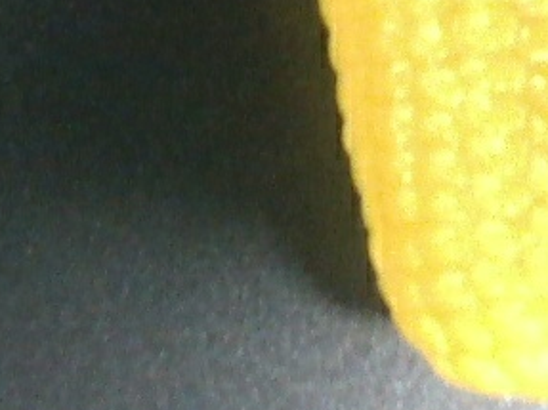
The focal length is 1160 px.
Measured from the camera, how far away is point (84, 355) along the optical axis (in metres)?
0.14

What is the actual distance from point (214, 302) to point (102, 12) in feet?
0.12

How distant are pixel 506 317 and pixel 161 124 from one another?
0.05 metres

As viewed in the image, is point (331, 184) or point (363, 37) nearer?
point (363, 37)

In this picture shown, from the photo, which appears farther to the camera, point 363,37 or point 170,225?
point 170,225

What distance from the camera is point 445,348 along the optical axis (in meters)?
0.12

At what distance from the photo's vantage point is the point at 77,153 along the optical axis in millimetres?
137

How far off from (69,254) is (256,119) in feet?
0.09

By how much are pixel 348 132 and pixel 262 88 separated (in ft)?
0.06

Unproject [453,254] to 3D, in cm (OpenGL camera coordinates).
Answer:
(1.7, -0.5, -11.4)

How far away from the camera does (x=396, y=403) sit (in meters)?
0.14

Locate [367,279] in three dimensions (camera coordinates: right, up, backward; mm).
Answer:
(11, -9, -140)

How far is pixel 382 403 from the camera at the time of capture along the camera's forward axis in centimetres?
14.1

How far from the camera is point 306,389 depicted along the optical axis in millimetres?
140

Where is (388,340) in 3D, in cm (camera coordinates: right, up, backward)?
(1.3, -1.6, -14.1)

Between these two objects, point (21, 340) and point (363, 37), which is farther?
point (21, 340)

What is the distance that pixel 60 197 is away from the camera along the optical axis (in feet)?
0.45

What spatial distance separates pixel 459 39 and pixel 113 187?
1.86 inches

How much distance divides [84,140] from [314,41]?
3.0 centimetres

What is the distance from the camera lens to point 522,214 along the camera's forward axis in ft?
0.36

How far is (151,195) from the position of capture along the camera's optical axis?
0.453 feet
